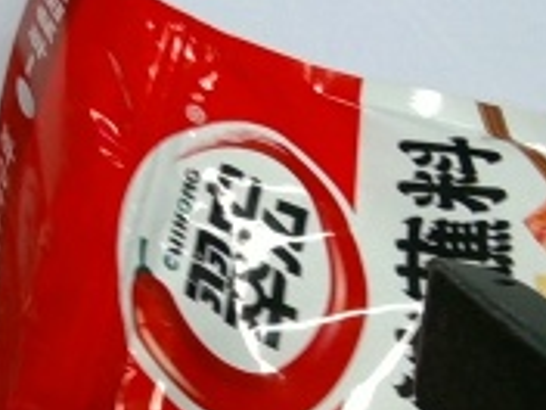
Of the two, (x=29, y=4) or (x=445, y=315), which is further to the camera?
(x=29, y=4)

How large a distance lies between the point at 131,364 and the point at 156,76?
0.085 meters

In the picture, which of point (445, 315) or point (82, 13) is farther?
point (82, 13)

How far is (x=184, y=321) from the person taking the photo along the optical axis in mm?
151

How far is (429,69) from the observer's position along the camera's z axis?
0.812ft

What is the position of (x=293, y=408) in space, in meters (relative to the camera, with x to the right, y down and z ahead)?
(0.004, 0.044, 0.146)

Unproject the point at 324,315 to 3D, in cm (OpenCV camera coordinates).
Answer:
(1.1, 2.6, 16.2)

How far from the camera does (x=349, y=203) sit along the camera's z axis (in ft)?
0.614

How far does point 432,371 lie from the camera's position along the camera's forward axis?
0.107 m

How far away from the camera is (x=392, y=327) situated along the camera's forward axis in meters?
0.165

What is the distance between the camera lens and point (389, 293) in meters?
0.170

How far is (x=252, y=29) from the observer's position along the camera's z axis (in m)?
0.233

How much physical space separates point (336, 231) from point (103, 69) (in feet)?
0.243

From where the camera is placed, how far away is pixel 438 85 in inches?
9.58

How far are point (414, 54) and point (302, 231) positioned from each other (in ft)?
0.333

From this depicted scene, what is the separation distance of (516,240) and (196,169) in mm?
82

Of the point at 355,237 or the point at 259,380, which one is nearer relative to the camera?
the point at 259,380

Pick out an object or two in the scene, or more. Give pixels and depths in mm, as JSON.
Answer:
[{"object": "packet", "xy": [252, 315], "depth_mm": 157}]
